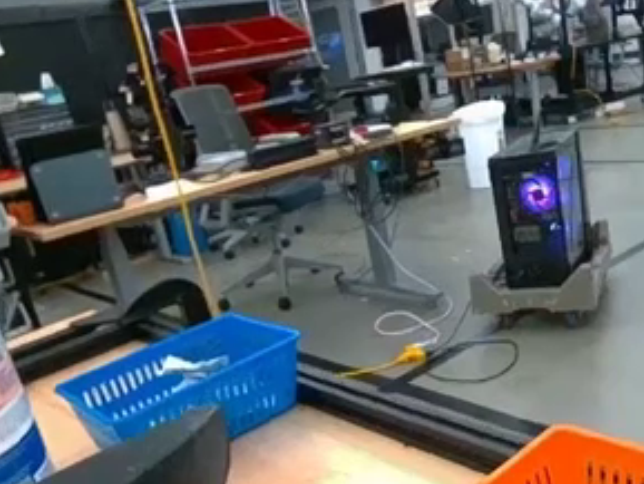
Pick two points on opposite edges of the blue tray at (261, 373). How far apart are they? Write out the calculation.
Real size ≈ 15.0 cm
Opposite edges: (92, 434), (294, 346)
Apparent size = √((294 - 92)² + (434 - 346)²) = 220 px
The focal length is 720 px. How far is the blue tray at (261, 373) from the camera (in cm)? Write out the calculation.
Distance = focal length · real size / apparent size = 720 · 15.0 / 220 = 49.1 cm
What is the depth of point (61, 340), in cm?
76.4
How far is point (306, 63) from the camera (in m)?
3.817
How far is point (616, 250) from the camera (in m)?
3.048
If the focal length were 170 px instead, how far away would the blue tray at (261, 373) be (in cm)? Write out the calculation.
Distance = focal length · real size / apparent size = 170 · 15.0 / 220 = 11.6 cm
